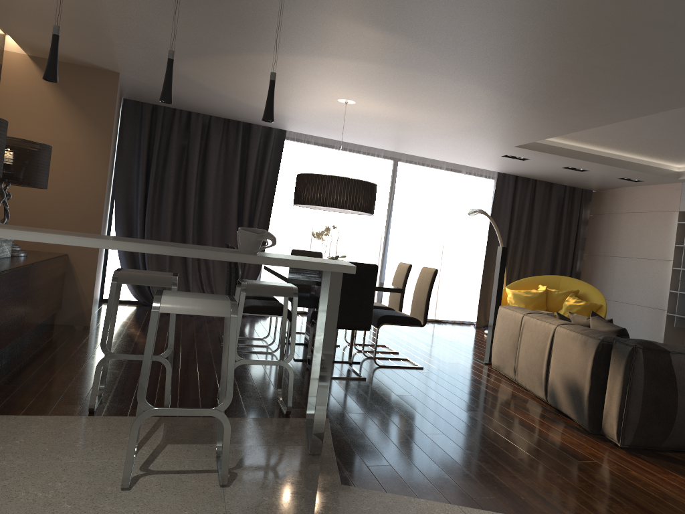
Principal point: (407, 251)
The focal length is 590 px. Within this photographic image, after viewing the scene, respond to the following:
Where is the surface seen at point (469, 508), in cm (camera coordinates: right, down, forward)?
(28, 115, 262)

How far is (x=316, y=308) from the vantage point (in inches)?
232

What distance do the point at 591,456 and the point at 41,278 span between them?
14.2 feet

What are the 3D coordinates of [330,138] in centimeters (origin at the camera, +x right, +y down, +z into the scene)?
(-112, -163, 856)

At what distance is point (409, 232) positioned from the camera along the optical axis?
9.24m

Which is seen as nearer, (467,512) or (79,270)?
(467,512)

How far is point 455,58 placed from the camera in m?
4.17

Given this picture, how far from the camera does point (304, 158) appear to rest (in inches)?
331

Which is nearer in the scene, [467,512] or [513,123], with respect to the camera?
[467,512]

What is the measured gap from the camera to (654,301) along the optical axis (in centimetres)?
845

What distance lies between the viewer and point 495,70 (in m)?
4.33

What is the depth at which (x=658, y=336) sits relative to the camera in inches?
327

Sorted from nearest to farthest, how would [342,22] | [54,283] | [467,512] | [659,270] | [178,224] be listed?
1. [467,512]
2. [342,22]
3. [54,283]
4. [178,224]
5. [659,270]

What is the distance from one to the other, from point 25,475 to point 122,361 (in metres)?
2.21

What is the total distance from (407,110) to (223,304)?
3.79m

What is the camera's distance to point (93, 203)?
18.8ft

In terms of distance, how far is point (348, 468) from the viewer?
293 cm

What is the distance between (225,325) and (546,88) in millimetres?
3112

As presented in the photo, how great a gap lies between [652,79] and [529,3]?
1.46 meters

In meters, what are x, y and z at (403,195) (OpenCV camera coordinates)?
(-0.05, -0.87, 9.12)

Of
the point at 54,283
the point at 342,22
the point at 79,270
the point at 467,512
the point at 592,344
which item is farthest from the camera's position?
the point at 79,270

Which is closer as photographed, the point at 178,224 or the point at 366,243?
the point at 178,224

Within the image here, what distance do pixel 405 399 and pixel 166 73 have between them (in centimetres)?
279
